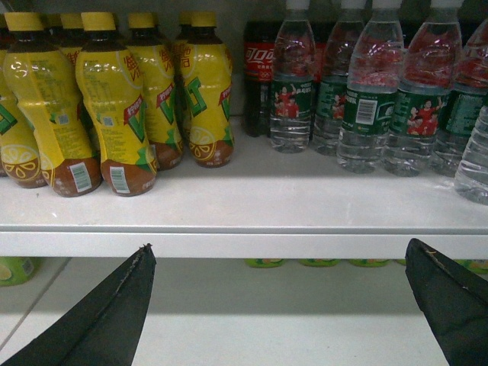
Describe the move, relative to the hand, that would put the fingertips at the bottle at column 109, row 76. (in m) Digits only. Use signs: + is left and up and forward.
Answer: (0.148, 0.012, 0.249)
